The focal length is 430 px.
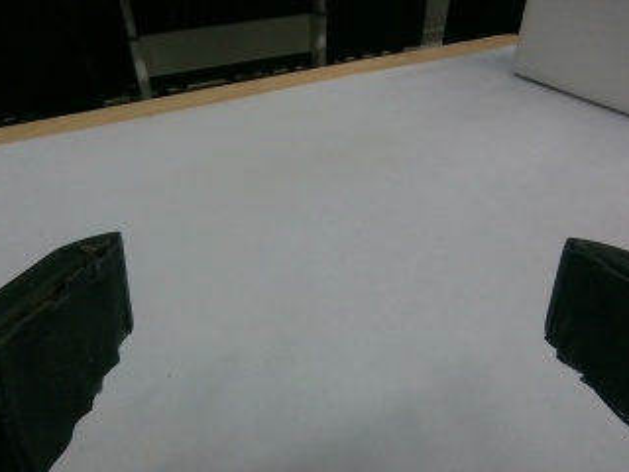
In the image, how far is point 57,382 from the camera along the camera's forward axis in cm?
6.5

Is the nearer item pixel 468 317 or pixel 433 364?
pixel 433 364

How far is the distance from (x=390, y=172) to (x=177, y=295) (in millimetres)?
175

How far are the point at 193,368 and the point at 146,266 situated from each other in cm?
7.5

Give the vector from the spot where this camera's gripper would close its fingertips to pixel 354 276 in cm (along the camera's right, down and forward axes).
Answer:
(1.6, 1.4, 11.2)

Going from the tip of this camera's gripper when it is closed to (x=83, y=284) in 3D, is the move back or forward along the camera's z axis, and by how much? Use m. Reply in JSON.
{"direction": "back", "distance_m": 0.042}

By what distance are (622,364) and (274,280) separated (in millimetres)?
165

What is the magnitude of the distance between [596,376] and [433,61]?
0.503 m

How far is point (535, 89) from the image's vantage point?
44.2 cm

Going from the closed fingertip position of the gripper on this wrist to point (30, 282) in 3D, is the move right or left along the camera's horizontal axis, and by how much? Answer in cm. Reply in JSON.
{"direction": "left", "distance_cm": 5.1}

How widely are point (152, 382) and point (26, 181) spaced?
0.208 metres

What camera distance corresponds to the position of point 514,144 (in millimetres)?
345

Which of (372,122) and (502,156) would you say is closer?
(502,156)

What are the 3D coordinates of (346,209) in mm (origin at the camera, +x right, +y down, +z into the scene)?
(20, -17, 274)

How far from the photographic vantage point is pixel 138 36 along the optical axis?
150.6 cm

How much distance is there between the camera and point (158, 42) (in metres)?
1.546

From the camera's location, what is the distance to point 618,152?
336 millimetres

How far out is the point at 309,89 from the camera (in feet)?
1.449

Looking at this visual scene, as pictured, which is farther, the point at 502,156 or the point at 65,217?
the point at 502,156

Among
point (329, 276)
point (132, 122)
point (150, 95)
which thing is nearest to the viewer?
point (329, 276)

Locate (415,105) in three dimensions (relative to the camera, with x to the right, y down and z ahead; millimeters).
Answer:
(96, -124, 410)

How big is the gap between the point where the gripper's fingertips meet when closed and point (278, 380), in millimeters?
84

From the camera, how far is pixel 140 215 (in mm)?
266

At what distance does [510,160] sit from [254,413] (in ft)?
0.873

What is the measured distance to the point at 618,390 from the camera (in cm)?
7.7

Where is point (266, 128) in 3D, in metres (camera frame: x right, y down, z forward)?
(-0.042, -0.092, 0.367)

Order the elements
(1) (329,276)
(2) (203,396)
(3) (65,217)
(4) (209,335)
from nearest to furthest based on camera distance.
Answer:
(2) (203,396) < (4) (209,335) < (1) (329,276) < (3) (65,217)
